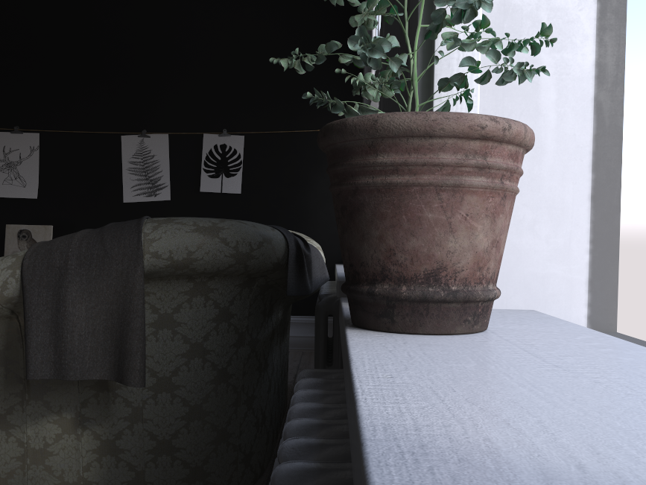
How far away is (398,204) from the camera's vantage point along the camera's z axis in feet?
3.35

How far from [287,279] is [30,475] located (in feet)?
3.88

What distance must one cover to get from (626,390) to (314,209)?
5.87 m

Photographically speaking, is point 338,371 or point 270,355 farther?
point 270,355

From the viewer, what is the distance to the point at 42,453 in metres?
2.41

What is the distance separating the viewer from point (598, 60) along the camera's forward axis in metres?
1.51

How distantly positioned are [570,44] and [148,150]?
5.52 meters

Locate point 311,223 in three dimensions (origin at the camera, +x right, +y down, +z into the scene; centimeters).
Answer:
(-11, -19, 650)

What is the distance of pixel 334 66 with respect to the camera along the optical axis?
6.50 meters

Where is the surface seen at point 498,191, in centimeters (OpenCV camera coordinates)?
(28, -8, 104)

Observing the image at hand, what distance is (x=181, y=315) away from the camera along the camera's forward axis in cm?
244

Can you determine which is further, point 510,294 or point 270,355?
point 270,355

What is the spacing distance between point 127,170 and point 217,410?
4471mm

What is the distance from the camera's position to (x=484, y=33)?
4.98 ft

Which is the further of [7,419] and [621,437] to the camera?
[7,419]

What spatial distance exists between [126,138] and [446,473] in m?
6.54

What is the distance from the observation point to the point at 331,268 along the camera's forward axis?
21.3 ft

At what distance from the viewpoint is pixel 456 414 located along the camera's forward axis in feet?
1.83

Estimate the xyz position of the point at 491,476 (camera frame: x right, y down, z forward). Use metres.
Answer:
(0.11, 0.15, 0.41)

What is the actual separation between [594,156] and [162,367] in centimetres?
166

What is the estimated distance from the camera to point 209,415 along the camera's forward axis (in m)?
2.52

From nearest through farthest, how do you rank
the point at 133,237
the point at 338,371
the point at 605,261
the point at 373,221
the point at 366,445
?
the point at 366,445, the point at 373,221, the point at 338,371, the point at 605,261, the point at 133,237

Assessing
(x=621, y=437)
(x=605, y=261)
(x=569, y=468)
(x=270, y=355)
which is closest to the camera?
(x=569, y=468)
